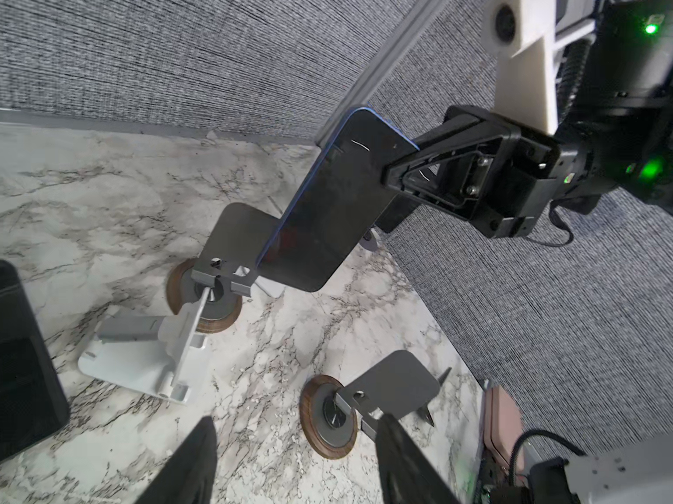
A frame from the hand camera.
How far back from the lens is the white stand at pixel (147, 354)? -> 28.3cm
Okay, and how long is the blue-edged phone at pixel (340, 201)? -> 15.9cm
